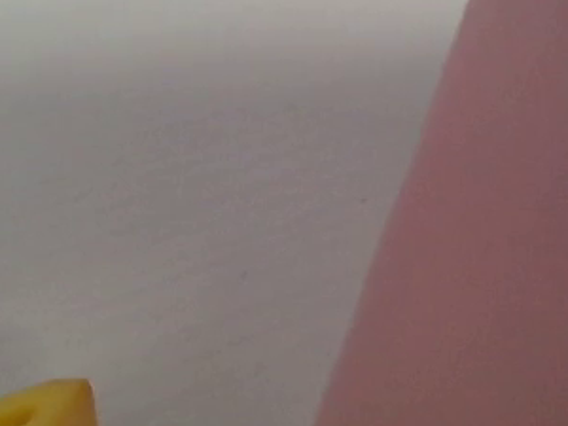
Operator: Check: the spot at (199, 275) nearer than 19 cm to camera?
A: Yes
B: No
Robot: A
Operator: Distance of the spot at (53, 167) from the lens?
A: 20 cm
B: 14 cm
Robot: B
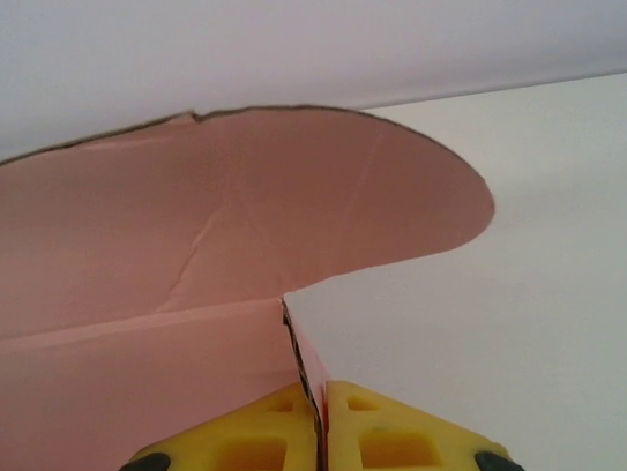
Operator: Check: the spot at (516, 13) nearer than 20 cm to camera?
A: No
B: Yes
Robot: A
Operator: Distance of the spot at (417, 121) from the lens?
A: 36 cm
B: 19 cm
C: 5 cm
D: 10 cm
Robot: A
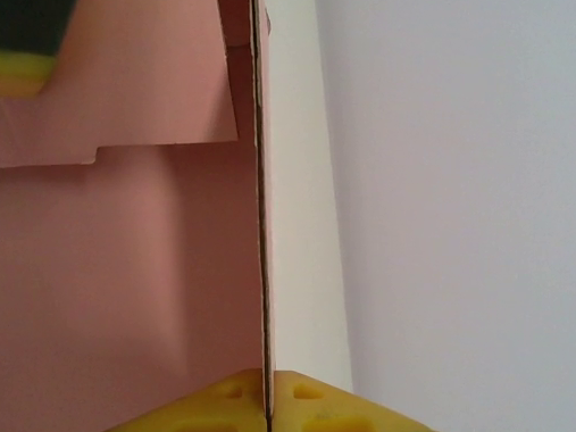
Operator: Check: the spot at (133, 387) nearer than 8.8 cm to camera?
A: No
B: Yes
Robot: A
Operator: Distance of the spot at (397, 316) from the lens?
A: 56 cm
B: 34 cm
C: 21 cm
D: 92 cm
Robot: A
